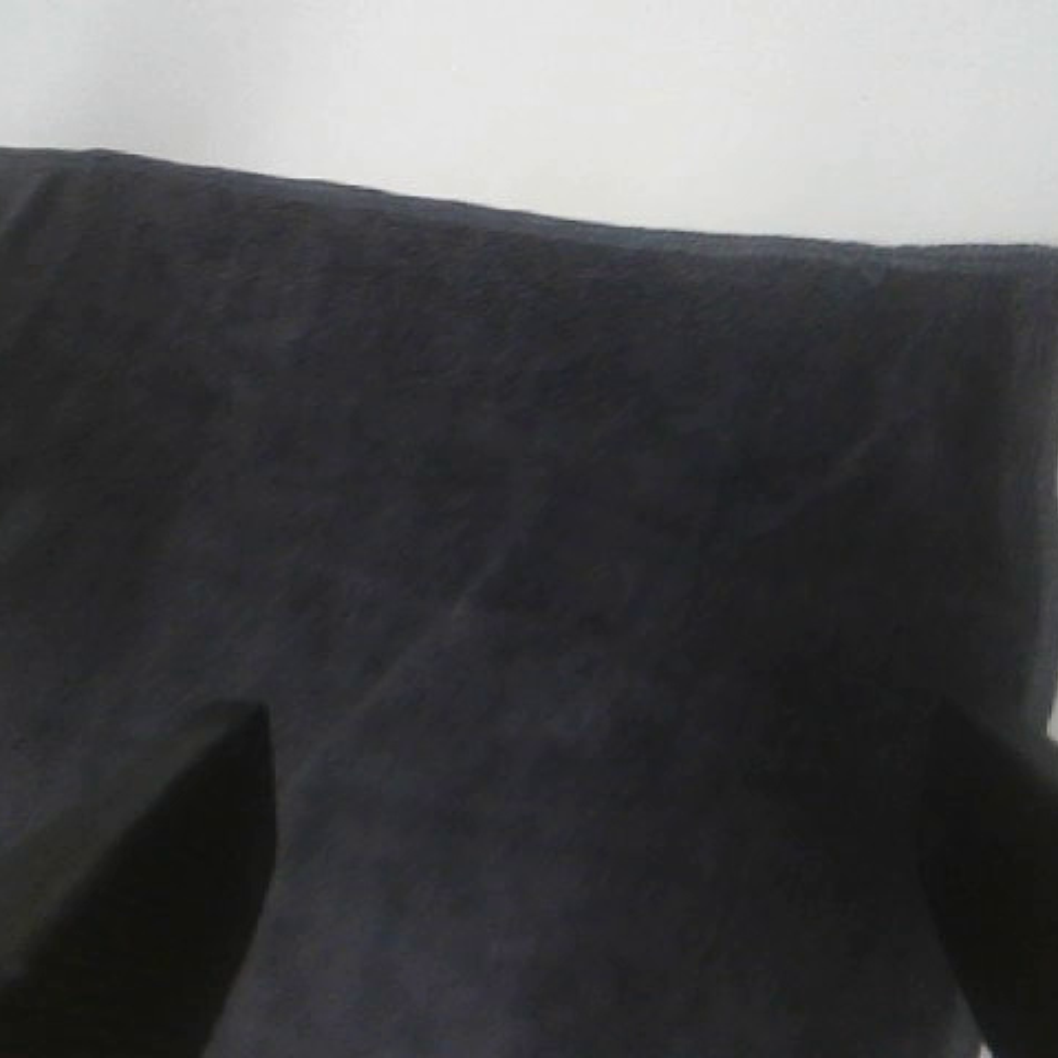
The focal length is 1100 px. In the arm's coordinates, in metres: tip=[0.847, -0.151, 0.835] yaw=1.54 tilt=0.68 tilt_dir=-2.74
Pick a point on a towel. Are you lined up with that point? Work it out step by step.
Towel: pixel (505, 552)
Going straight down, the gripper lands at: (747, 775)
Error right in the image ~ -0.052 m
Error up in the image ~ 0.047 m
Image right, in the arm's axes = (cos(yaw), sin(yaw)) = (cos(1.54), sin(1.54)) = (0.031, 1.000)
Image up, in the arm's axes = (-sin(yaw), cos(yaw)) = (-1.000, 0.031)
Move = error right * image right + error up * image up = -0.052 * (0.031, 1.000) + 0.047 * (-1.000, 0.031) = (-0.049, -0.051) m
Goal = tip + move = (0.847, -0.151) + (-0.049, -0.051) = (0.798, -0.202) m
Length of the move = sqrt((-0.049)**2 + (-0.051)**2) = 0.071 m
Lined up (within 0.02 m)? 0.071 >= 0.02, so no
